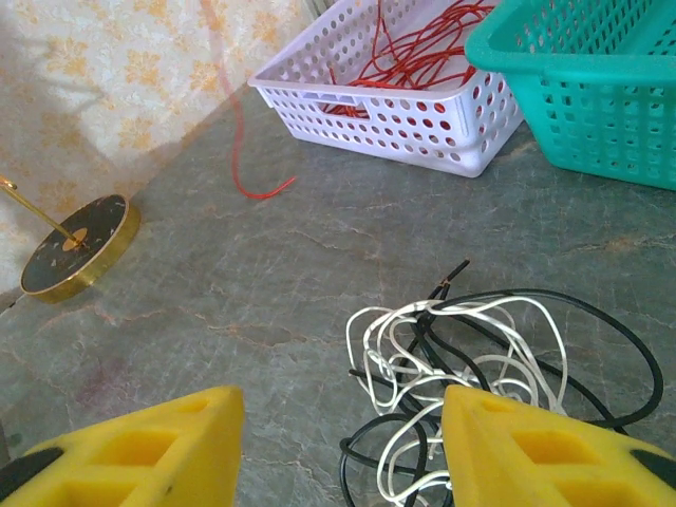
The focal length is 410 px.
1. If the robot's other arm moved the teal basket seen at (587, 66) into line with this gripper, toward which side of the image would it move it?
Left.
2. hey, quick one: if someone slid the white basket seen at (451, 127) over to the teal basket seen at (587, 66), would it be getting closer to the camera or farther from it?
Closer.
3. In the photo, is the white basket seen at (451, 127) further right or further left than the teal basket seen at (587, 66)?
Left.
